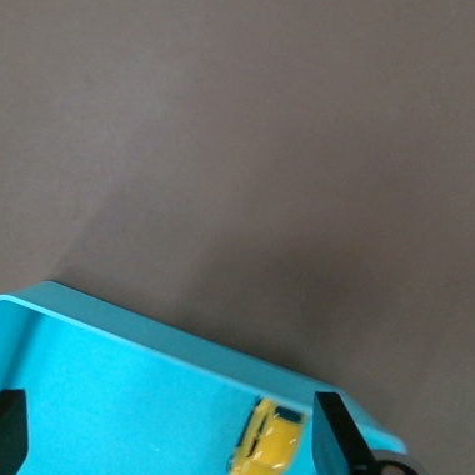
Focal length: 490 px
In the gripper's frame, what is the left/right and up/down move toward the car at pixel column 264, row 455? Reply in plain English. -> Move 62 mm to the right and 158 mm down.
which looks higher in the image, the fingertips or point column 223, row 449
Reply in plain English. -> The fingertips are higher in the image.
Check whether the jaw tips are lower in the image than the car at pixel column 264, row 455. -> No.
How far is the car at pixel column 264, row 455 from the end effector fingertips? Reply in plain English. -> approx 284 mm
